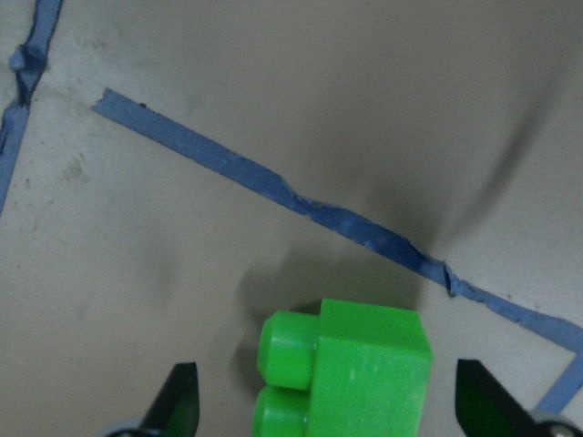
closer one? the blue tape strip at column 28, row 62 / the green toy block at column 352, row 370 the green toy block
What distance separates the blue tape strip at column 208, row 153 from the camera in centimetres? about 15.8 cm
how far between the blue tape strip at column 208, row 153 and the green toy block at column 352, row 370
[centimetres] about 9.1 cm
